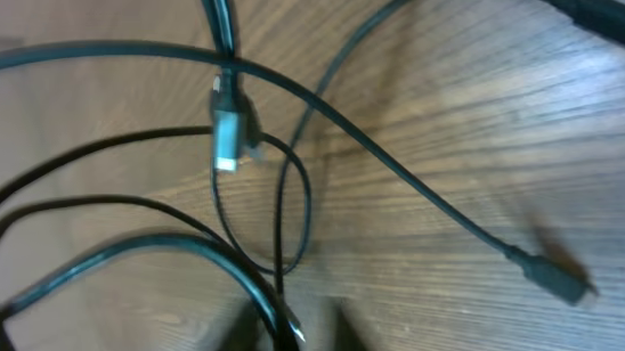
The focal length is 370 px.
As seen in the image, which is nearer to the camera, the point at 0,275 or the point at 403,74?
the point at 403,74

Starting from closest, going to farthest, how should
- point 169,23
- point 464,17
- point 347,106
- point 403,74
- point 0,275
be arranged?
1. point 464,17
2. point 403,74
3. point 347,106
4. point 169,23
5. point 0,275

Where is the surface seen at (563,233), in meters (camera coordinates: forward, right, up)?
(0.164, 0.110, -0.025)

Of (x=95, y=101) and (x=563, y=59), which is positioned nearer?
(x=563, y=59)

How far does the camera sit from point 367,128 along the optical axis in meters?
0.221

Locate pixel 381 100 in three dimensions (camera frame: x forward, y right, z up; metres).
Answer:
(0.212, 0.039, 0.043)

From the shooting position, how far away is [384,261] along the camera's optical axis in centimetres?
23.1

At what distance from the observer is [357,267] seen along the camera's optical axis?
24.7cm

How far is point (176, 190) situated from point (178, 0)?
0.624 feet

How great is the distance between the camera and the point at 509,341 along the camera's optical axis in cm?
18.9

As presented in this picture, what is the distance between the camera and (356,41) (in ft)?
0.709

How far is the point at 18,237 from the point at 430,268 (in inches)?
32.39

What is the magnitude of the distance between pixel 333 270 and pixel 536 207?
0.450 feet

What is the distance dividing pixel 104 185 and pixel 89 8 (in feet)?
0.819

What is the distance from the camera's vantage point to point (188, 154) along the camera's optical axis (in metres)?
0.366

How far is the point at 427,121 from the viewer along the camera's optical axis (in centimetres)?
19.6

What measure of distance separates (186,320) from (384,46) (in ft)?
1.300

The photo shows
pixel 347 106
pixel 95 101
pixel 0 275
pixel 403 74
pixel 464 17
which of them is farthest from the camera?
pixel 0 275

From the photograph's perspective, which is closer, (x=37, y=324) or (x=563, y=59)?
(x=563, y=59)

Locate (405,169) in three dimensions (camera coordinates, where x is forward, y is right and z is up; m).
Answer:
(0.208, 0.052, 0.004)

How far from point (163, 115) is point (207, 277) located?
0.585 feet

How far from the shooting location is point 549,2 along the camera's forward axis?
0.500 ft

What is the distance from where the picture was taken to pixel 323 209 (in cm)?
25.8
